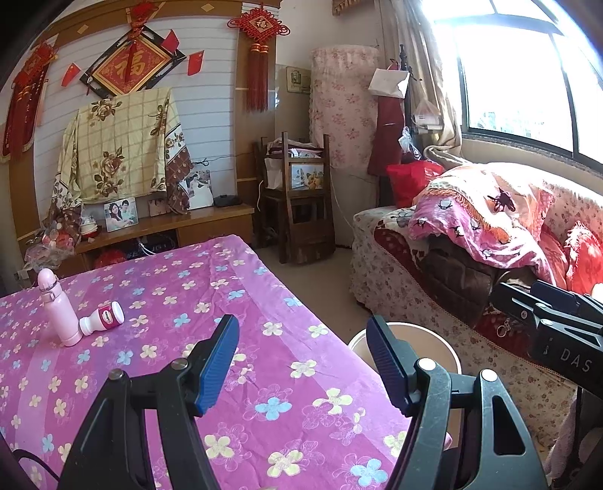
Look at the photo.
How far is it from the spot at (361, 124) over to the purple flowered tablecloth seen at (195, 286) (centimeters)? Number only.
160.9
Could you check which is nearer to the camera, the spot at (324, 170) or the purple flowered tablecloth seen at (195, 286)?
purple flowered tablecloth seen at (195, 286)
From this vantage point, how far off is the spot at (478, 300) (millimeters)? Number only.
525
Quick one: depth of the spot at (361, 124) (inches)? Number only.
58.5
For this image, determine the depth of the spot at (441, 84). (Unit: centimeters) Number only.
103.1
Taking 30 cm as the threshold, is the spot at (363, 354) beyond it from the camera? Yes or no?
yes
